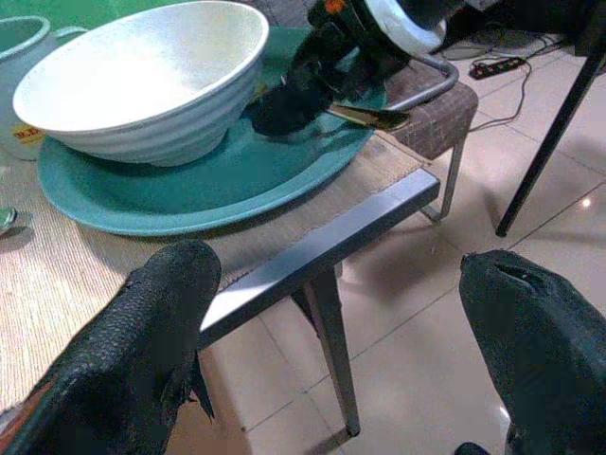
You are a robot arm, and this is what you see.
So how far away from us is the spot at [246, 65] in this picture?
Approximately 7.2 inches.
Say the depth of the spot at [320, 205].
Approximately 8.4 inches.
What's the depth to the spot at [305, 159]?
Approximately 9.1 inches.
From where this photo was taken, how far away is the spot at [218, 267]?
Approximately 4.1 inches.
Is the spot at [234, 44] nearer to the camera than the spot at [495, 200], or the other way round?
The spot at [234, 44].
